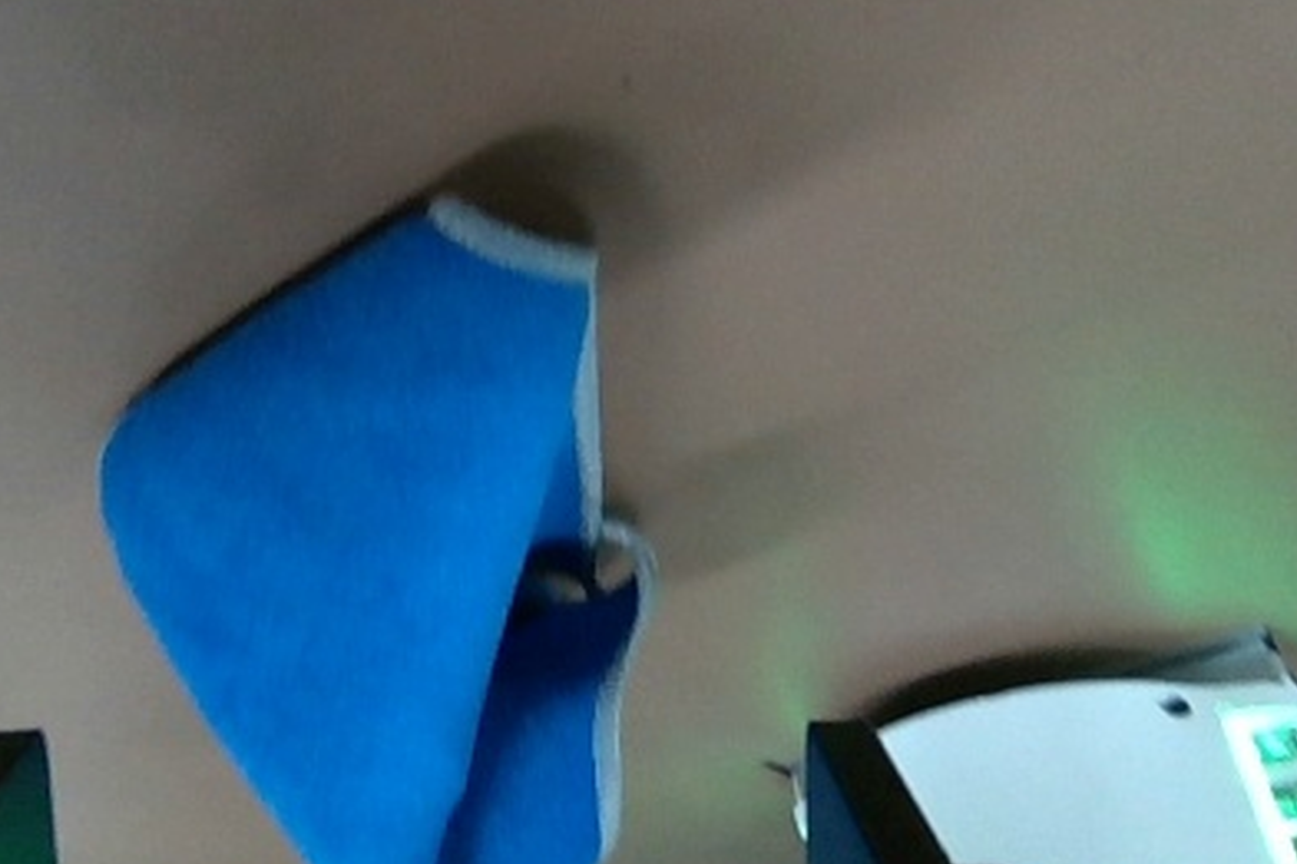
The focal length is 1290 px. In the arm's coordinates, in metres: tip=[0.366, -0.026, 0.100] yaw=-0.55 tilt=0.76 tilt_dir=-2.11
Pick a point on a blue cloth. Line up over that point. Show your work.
Blue cloth: pixel (362, 534)
Where the gripper would land: (445, 149)
Error right in the image ≈ -0.020 m
Error up in the image ≈ -0.069 m
Image right, in the arm's axes = (cos(yaw), sin(yaw)) = (cos(-0.55), sin(-0.55)) = (0.853, -0.523)
Image up, in the arm's axes = (-sin(yaw), cos(yaw)) = (0.523, 0.853)
Move = error right * image right + error up * image up = -0.020 * (0.853, -0.523) + (-0.069) * (0.523, 0.853) = (-0.053, -0.048) m
Target = tip + move = (0.366, -0.026) + (-0.053, -0.048) = (0.313, -0.074) m
Distance to move = sqrt((-0.053)^2 + (-0.048)^2) = 0.072 m
Lined up already (within 0.02 m)? 0.072 >= 0.02, so no
